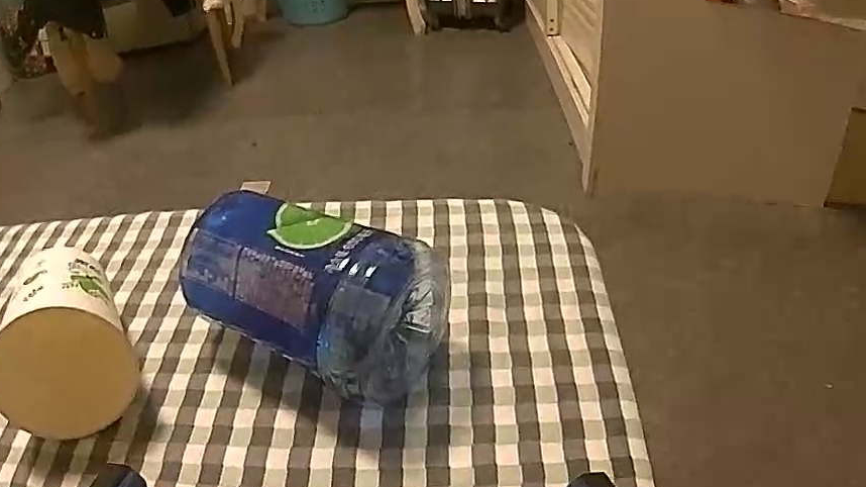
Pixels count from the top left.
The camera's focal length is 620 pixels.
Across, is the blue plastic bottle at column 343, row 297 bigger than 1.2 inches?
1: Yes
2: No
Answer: 1
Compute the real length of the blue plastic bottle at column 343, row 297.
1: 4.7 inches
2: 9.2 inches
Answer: 1
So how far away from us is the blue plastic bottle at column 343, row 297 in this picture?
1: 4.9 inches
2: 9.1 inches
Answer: 2
